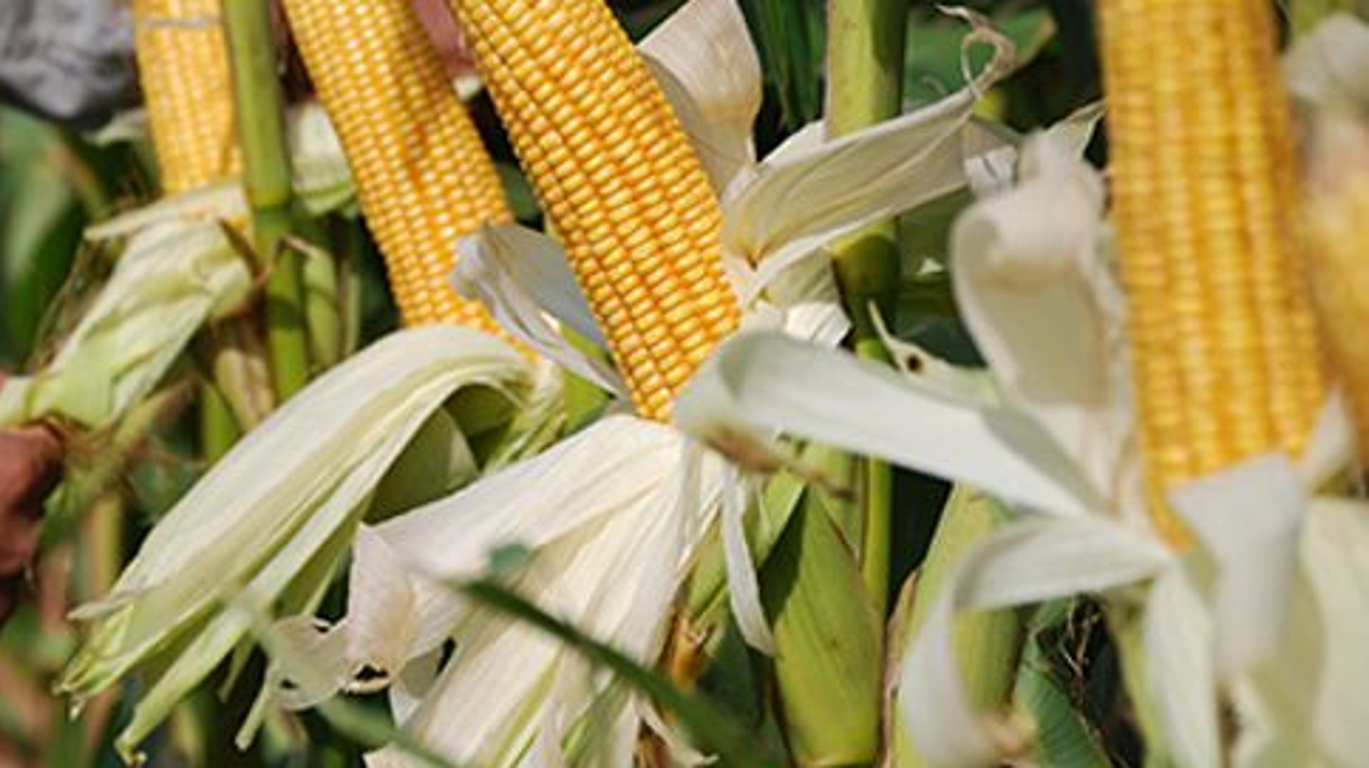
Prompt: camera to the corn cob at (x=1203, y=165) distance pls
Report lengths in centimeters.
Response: 90.1 cm.

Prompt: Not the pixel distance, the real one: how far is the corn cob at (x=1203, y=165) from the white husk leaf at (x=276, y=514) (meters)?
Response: 0.408 m.

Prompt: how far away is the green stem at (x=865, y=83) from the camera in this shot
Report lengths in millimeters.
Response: 1102 mm.

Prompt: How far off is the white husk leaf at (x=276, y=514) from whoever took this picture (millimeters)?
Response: 1220 mm.

